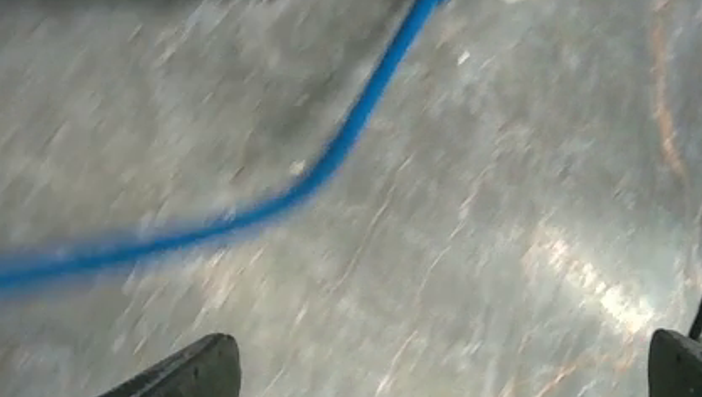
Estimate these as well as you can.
Q: Which would the camera see as farther away: the spot at x=467, y=162 or the spot at x=21, y=391? Tell me briefly.
A: The spot at x=467, y=162 is the farther one.
Q: Which would the camera see as farther away: the spot at x=473, y=283 or the spot at x=169, y=46? Tell me briefly.
A: The spot at x=473, y=283 is the farther one.
Q: From the camera, how far is the spot at x=216, y=143? Roughly is fine. Tell me briefly.
A: It's about 21 centimetres away.
Q: Please tell me the depth of the spot at x=130, y=264 as seen from the camera. Roughly is fine. Tell me briefly.
A: It's about 20 centimetres away.
Q: From the camera's point of view, is the spot at x=66, y=42 more than 8 centimetres away? Answer yes or no.
A: Yes.
Q: Report the point-to-point distance between the spot at x=216, y=143 and the spot at x=21, y=391. Roughly is fine. Tell me briefly.
A: approx 8 centimetres
